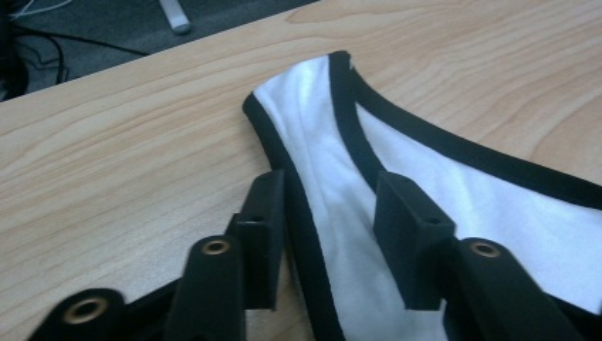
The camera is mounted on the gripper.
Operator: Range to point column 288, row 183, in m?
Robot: 0.095 meters.
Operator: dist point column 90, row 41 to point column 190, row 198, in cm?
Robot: 141.0 centimeters.
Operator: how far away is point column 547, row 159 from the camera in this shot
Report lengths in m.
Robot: 0.125 meters.
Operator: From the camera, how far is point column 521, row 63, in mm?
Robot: 152 millimeters.
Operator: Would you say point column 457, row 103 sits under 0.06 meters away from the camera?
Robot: No.
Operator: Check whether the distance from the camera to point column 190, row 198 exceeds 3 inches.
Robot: Yes.
